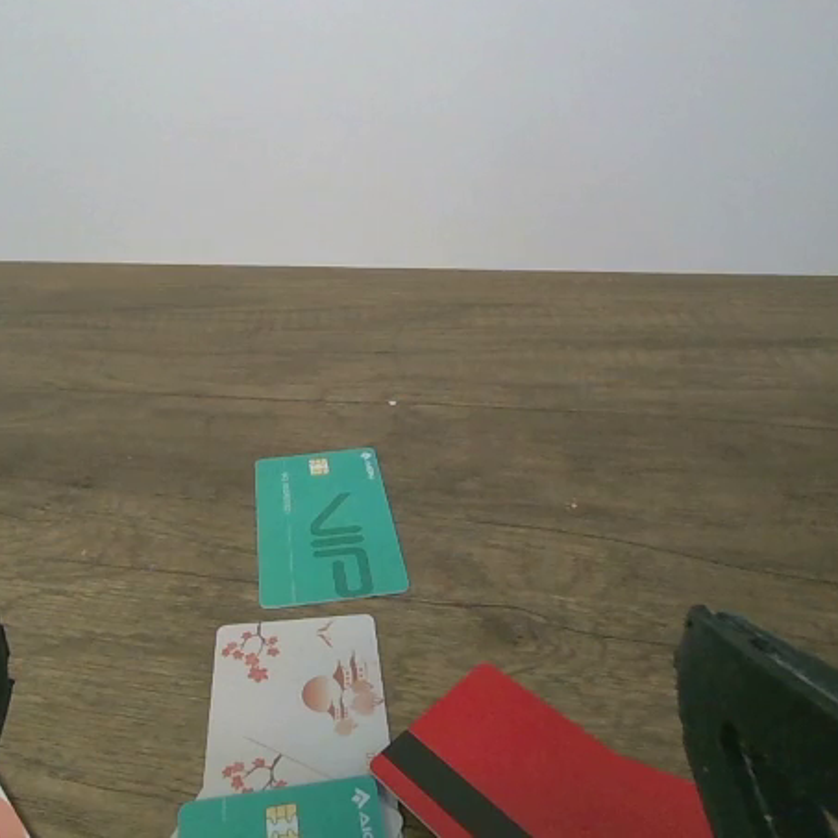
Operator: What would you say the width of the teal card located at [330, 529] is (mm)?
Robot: 56 millimeters
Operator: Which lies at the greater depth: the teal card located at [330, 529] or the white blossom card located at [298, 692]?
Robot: The teal card
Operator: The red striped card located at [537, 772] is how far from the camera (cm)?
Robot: 19.9 centimeters
